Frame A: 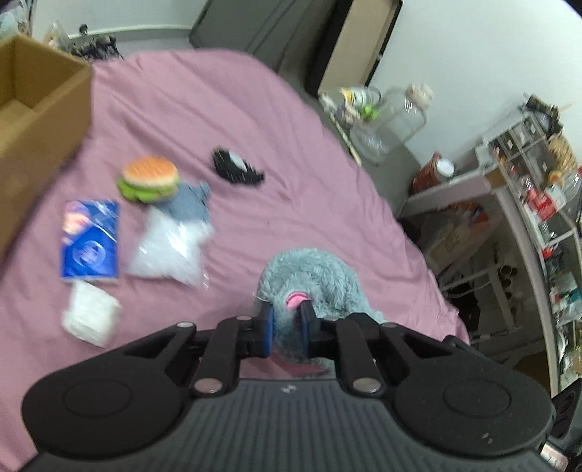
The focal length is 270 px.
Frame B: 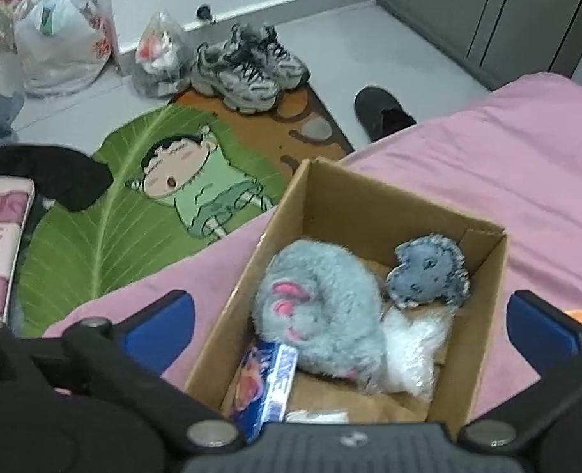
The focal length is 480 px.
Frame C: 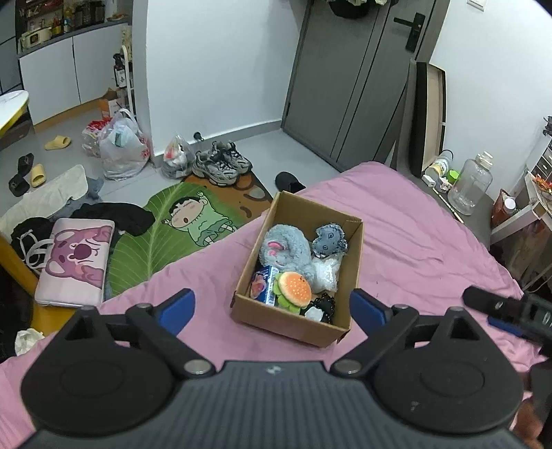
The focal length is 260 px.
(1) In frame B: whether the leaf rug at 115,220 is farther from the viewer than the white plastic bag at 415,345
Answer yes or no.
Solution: yes
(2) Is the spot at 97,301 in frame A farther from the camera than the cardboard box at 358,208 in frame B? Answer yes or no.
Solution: no
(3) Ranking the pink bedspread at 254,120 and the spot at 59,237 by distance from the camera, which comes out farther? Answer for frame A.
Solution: the pink bedspread at 254,120
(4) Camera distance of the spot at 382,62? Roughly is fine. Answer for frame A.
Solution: 0.73 metres
